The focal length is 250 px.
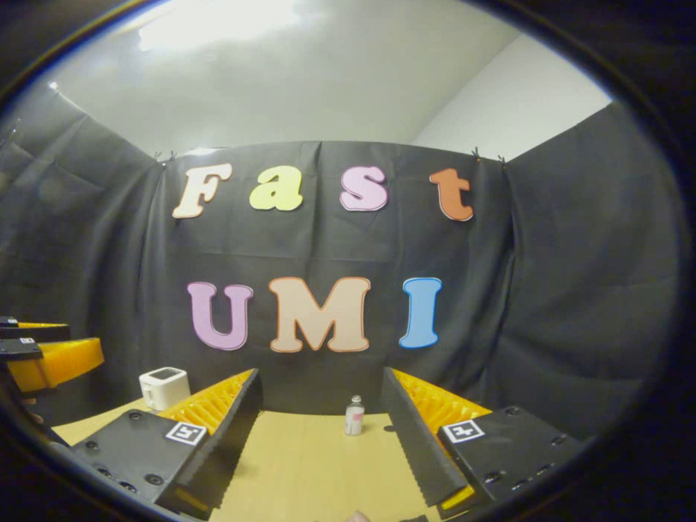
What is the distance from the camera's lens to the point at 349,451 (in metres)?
0.534

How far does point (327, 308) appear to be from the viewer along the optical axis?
880mm

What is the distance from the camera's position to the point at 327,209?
39.04 inches

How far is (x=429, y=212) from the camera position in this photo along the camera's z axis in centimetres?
101.9

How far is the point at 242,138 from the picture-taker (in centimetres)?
181.2

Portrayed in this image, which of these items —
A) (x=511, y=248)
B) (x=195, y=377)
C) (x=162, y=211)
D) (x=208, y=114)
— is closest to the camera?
(x=195, y=377)

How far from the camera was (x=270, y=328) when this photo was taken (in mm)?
845

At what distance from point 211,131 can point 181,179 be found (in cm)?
121.7

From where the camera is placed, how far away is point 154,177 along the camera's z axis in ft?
2.943

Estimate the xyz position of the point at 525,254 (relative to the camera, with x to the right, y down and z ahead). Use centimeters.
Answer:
(81.9, -4.2, 88.3)

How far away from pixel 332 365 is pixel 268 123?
2171mm

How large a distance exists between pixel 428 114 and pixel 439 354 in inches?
87.59

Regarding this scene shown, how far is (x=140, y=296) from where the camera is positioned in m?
0.742

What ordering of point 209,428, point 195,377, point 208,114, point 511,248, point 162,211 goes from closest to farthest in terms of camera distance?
1. point 209,428
2. point 195,377
3. point 162,211
4. point 511,248
5. point 208,114

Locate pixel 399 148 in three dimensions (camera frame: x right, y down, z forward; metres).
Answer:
(0.289, -0.678, 1.134)

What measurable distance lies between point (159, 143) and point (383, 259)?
2.391 meters

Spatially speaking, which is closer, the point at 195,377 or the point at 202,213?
the point at 195,377

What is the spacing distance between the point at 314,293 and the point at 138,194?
3.374 ft

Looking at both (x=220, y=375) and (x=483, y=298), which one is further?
(x=483, y=298)

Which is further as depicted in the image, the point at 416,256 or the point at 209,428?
the point at 416,256

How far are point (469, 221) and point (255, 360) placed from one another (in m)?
1.167

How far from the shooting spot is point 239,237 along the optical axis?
903 millimetres

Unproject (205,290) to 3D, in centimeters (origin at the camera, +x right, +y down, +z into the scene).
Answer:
(-55.6, 12.9, 81.3)
